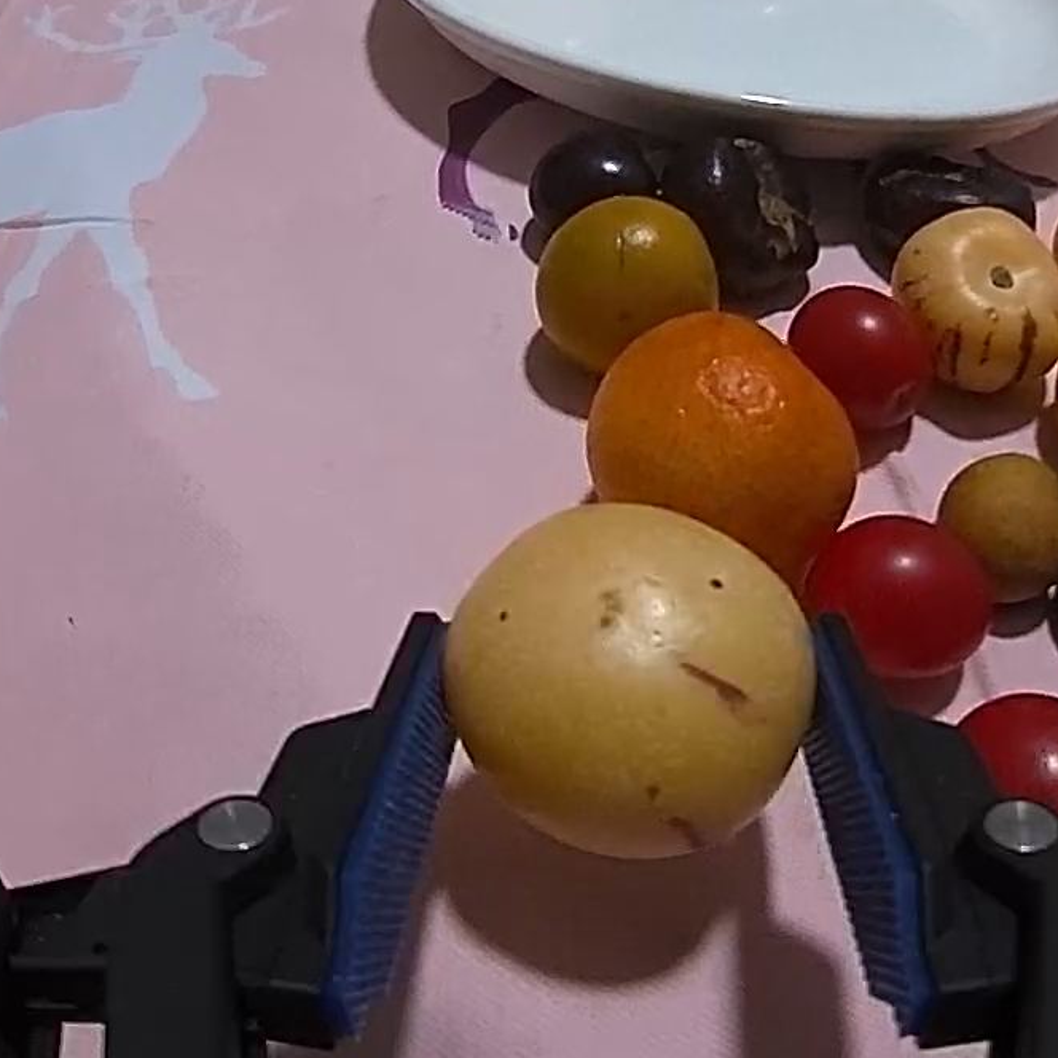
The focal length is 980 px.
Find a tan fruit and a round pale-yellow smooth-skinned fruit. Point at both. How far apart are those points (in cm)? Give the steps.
Tan fruit: pixel (979, 281), depth ≈ 19.3 cm
Round pale-yellow smooth-skinned fruit: pixel (625, 655), depth ≈ 9.8 cm
Gap in the image plane ≈ 8.9 cm
Depth gap = 19.3 − 9.8 = 9.5 cm
Distance = √(gap in the image plane² + depth gap²) = √(8.9² + 9.5²) = 13.0 cm
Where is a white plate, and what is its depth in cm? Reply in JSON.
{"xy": [936, 23], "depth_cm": 32.8}
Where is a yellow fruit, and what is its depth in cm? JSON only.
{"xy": [1006, 504], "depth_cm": 16.3}
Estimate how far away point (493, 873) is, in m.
0.134
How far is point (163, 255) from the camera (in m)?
0.226
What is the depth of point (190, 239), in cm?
23.1
